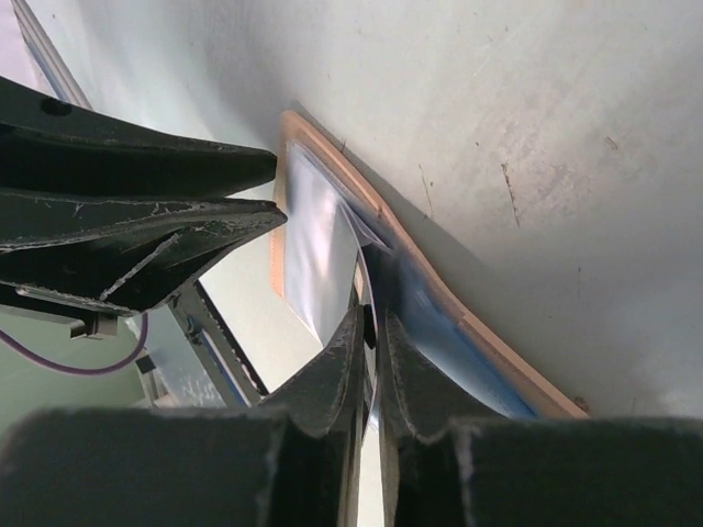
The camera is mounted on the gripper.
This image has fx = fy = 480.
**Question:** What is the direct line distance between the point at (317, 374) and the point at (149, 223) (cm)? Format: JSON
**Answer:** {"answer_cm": 10}

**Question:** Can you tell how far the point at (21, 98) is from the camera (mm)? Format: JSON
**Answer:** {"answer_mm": 167}

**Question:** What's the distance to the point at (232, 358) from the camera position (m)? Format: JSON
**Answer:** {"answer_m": 0.39}

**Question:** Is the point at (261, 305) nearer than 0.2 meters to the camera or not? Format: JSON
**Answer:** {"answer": false}

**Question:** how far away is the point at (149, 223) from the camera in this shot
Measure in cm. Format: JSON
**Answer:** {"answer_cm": 16}

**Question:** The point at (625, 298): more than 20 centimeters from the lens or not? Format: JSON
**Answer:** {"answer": false}

